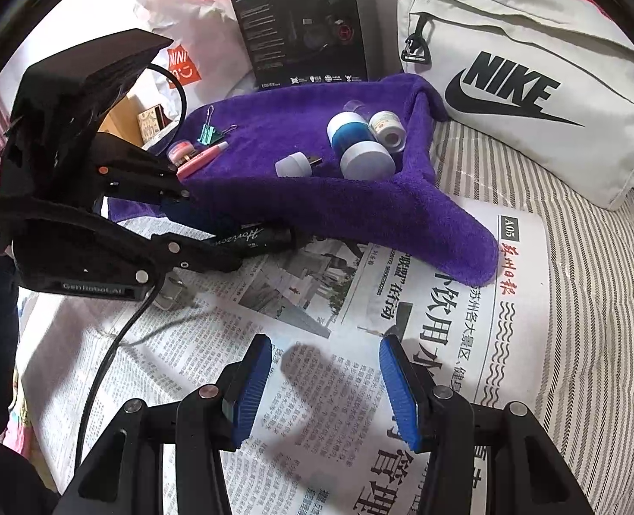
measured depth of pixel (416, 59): 8.5 inches.
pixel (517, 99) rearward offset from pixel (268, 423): 1.9 inches.
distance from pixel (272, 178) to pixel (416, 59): 8.8 inches.
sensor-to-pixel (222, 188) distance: 6.8 inches.
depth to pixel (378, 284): 5.6 inches.
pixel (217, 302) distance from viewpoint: 6.2 inches.
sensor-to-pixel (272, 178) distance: 6.3 inches.
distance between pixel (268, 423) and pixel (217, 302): 3.3 inches.
